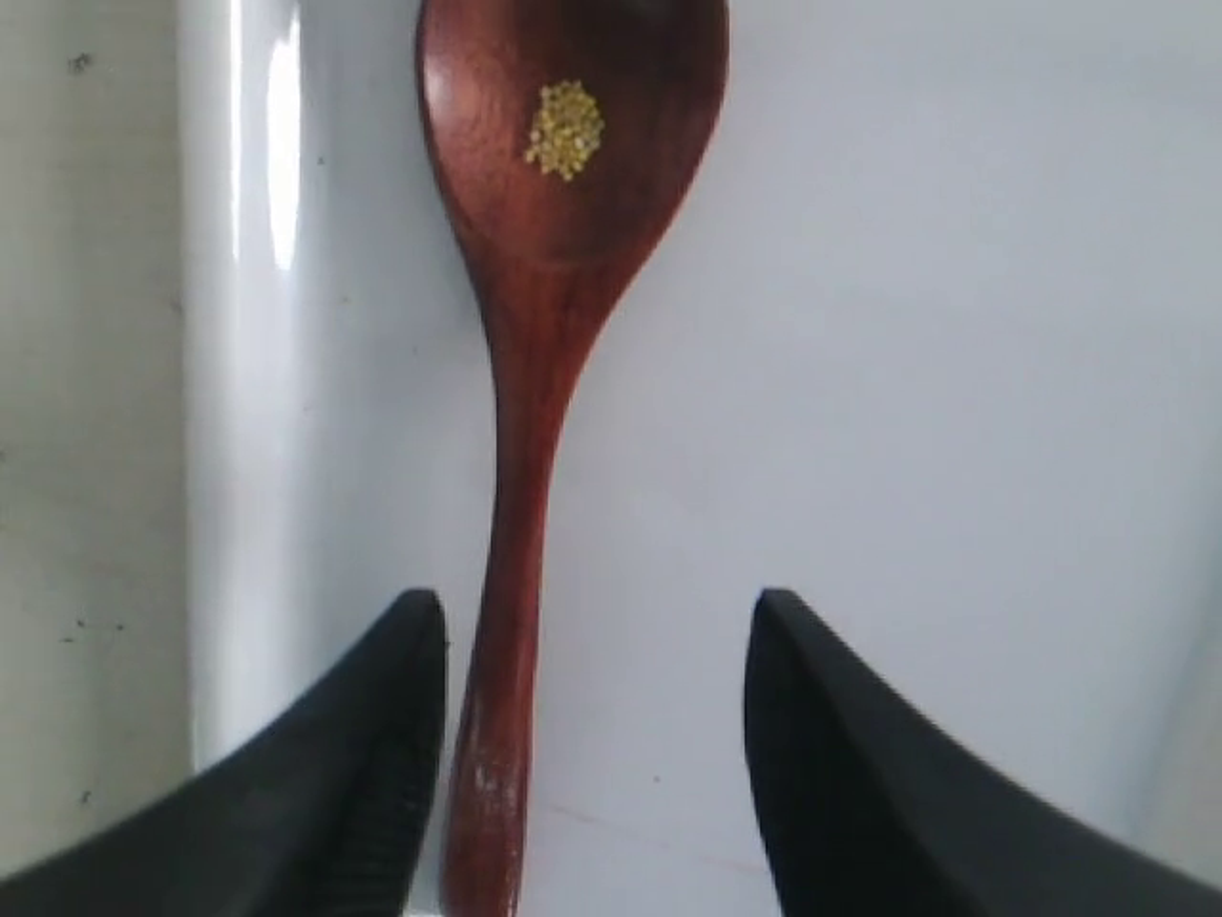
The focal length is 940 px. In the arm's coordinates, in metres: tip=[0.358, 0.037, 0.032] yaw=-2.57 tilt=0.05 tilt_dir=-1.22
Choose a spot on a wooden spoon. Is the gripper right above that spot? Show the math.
Wooden spoon: at (554, 249)
Going straight down, the gripper lands at: (598, 525)
Gap right in the image ~ -0.008 m
Gap up in the image ~ 0.048 m
Image right, in the arm's axes = (cos(yaw), sin(yaw)) = (cos(-2.57), sin(-2.57)) = (-0.841, -0.541)
Image up, in the arm's axes = (-sin(yaw), cos(yaw)) = (0.541, -0.841)
Move = gap right * image right + gap up * image up = -0.008 * (-0.841, -0.541) + 0.048 * (0.541, -0.841) = (0.033, -0.036) m
New position = tip + move = (0.358, 0.037) + (0.033, -0.036) = (0.391, 0.001) m
Distance to move = sqrt(0.033**2 + (-0.036)**2) = 0.049 m
Lined up (within 0.02 m)? 0.049 >= 0.02, so no
